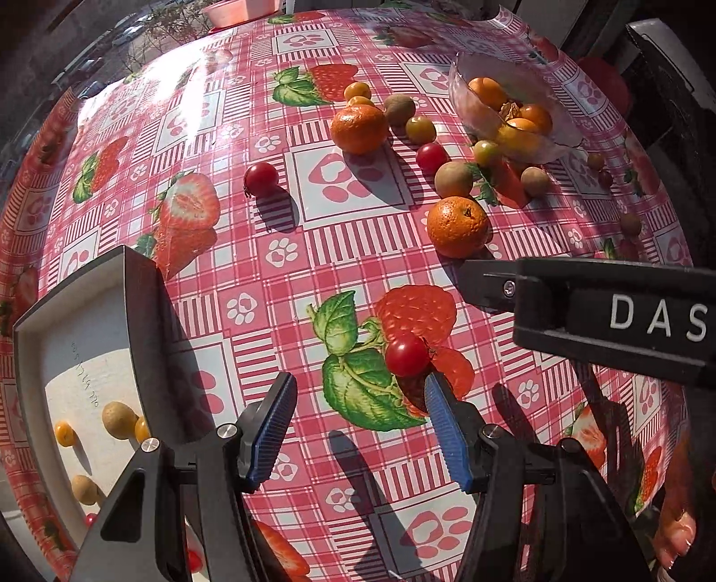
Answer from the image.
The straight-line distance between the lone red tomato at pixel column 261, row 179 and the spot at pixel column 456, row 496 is 22.8 cm.
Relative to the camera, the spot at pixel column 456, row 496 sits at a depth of 13.4 cm.
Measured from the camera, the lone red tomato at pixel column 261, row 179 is 14.8 cm away.
